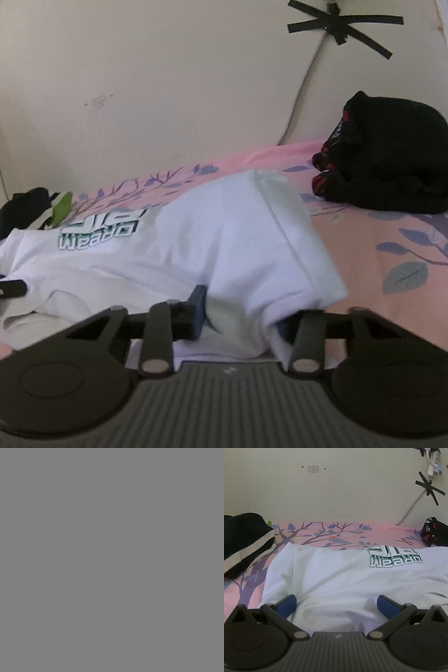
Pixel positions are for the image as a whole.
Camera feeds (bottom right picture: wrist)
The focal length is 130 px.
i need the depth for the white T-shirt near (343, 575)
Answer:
0.165 meters
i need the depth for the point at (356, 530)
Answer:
0.439 meters
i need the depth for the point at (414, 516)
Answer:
0.480 meters
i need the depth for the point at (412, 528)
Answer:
0.505 meters
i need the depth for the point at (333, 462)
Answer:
0.339 meters
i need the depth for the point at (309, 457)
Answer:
0.317 meters
